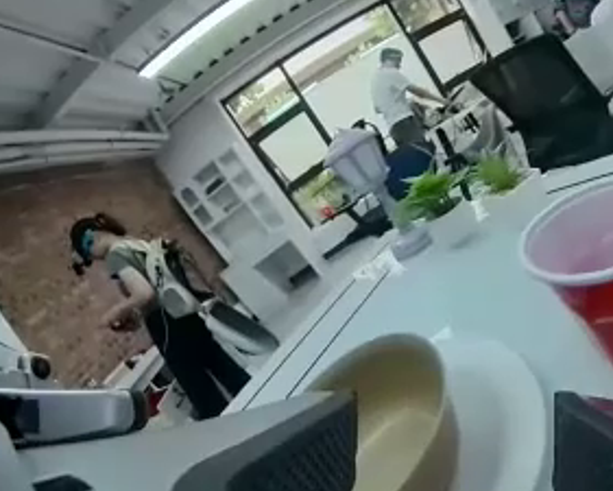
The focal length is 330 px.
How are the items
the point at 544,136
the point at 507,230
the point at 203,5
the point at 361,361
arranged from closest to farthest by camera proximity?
the point at 361,361, the point at 507,230, the point at 544,136, the point at 203,5

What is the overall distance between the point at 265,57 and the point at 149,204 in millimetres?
2210

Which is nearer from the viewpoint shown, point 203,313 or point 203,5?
point 203,313

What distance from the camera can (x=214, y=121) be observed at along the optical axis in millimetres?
4242

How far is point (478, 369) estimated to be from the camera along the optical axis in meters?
0.171

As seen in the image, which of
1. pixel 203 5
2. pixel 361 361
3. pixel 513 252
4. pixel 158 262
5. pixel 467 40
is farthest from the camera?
pixel 467 40

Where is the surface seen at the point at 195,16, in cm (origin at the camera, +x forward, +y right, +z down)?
(287.7, -118.2, -205.7)

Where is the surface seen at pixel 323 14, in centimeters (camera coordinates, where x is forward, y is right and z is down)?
(370.0, 1.8, -283.4)

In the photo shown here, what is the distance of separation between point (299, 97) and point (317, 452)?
4579 millimetres

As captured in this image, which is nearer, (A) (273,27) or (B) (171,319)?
(B) (171,319)

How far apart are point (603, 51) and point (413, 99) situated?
72.76 inches

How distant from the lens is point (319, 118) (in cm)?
422.9

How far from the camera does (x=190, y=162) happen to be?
4350 millimetres

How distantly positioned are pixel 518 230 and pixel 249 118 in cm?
454.6

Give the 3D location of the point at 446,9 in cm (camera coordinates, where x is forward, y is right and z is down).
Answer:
(353.3, 158.8, -317.8)

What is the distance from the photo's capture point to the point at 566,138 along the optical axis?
1.079 meters

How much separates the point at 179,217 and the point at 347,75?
106.90 inches

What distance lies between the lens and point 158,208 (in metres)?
3.999

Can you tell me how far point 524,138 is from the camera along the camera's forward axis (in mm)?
1257

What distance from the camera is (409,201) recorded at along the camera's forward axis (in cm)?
36.5

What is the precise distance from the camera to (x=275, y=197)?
14.121ft

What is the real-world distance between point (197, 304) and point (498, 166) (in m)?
1.631

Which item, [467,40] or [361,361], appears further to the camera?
[467,40]
